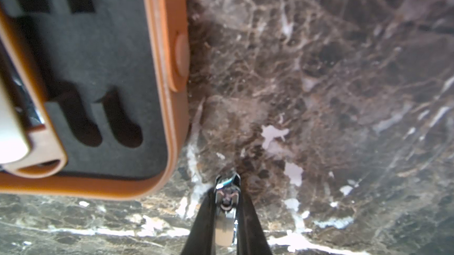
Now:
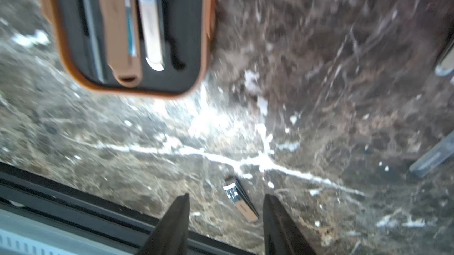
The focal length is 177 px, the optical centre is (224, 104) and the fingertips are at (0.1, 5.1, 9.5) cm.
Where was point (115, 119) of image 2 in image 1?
[64, 201]
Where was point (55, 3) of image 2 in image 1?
out of view
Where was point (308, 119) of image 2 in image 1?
[371, 188]
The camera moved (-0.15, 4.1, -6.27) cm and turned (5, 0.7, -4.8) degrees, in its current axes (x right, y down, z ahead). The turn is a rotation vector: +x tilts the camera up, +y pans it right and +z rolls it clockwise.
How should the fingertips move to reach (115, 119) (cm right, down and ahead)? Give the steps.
In image 1: (64, 201)
Lens distortion: small
Corrected for the turn = (64, 201) rotated by (-5, -0.7, 4.8) degrees = (43, 208)
Shift in y = 208 - 119 = 89 px
Pixels from centre = 208 - 104 = 104 px
Depth = (focal length · move down - pixels from centre · move ahead) / shift = (177 · 4.1 - 104 · (-6.27)) / 89 = (725.7 - (-652.08)) / 89 = 1377.78 / 89 = 15.5 cm
Right of the camera = (x - centre x) · depth / focal length = (115 - 224) · 15.5 / 177 = -9.5 cm
Down from the camera = (y - centre y) · depth / focal length = (119 - 104) · 15.5 / 177 = 1.3 cm
From the fingertips = (right, down, depth) - fingertips = (-9.5, 1.3, 15.5) - (0.1, 5.1, 9.5) = (-9.6, -3.8, 6.0) cm
Is that point where the fingertips would close? no
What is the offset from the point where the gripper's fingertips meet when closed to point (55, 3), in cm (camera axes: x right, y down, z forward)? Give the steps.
In image 1: out of view, so can't triangulate
Depth by eye ≈ 11.8 cm
Right of the camera ≈ -11.3 cm
Down from the camera ≈ -6.3 cm
From the fingertips = (right, down, depth) - fingertips = (-11.3, -6.3, 11.8) - (0.1, 5.1, 9.5) = (-11.4, -11.4, 2.3) cm
Is that point where the fingertips would close? no
